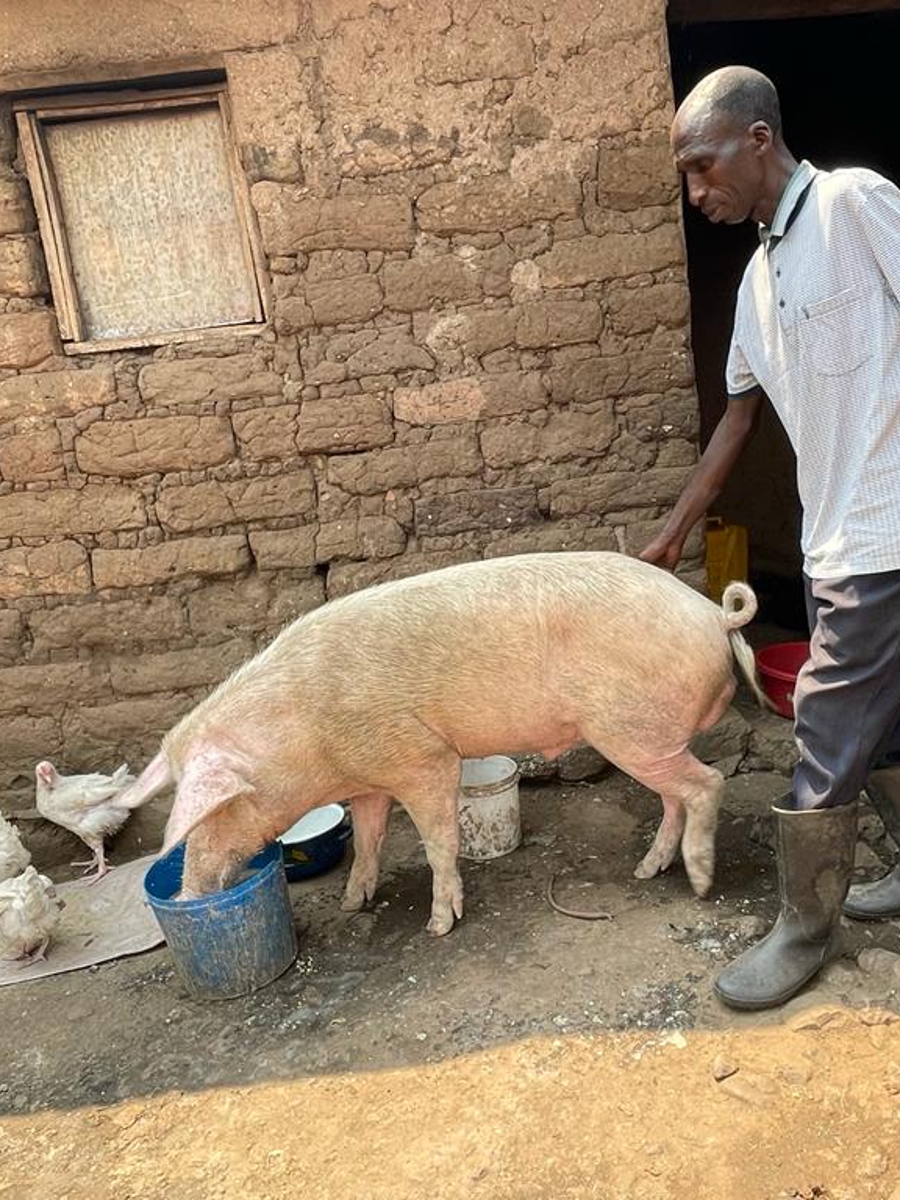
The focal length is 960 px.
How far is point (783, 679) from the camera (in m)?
4.45
